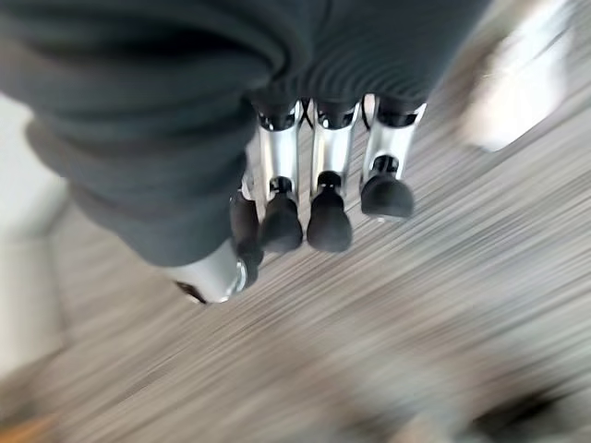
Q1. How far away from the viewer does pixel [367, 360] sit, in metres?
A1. 0.658

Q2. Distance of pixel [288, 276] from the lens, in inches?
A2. 30.3

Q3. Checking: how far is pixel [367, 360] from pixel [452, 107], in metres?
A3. 0.581

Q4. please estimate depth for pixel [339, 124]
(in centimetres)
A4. 12.7

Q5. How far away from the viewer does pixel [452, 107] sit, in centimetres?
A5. 62.3

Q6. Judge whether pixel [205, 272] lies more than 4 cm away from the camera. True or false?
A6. true

